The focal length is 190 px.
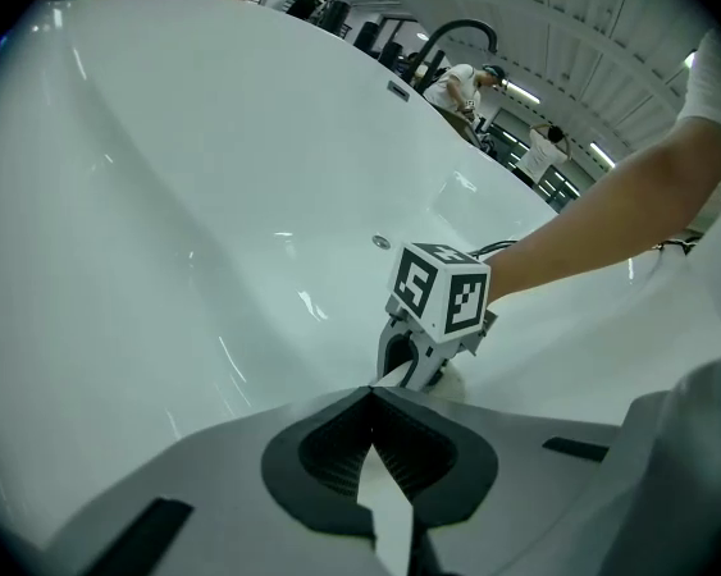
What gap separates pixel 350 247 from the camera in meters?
0.545

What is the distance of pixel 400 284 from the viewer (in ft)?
0.651

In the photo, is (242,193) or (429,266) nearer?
(429,266)

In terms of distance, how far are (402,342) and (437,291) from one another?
11.2 centimetres

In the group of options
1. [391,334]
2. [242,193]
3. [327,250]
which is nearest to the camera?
[391,334]

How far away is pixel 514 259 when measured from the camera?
19.9 cm

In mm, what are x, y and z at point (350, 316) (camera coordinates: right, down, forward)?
(-21, 59, 393)

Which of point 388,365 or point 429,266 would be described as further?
point 388,365

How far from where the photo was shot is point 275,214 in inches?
17.25

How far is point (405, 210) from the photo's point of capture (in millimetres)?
845

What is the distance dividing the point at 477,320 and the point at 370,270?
362 millimetres

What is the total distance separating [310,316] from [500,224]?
1.030 m

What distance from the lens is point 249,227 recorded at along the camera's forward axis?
0.393 metres

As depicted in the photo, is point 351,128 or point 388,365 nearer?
point 388,365

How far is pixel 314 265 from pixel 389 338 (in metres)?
0.269

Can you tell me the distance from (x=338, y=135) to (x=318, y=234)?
0.870ft

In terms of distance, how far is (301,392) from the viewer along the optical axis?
262 mm

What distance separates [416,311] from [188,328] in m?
0.321

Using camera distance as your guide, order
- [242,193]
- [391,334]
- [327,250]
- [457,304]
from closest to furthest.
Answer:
[457,304] < [391,334] < [242,193] < [327,250]

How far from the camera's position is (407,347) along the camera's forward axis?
0.247m

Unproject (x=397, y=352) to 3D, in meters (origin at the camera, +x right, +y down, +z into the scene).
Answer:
(0.051, 0.089, 0.253)

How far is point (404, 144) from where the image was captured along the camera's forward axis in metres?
0.578

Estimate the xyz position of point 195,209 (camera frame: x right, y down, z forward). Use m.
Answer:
(-0.319, -0.155, 0.299)
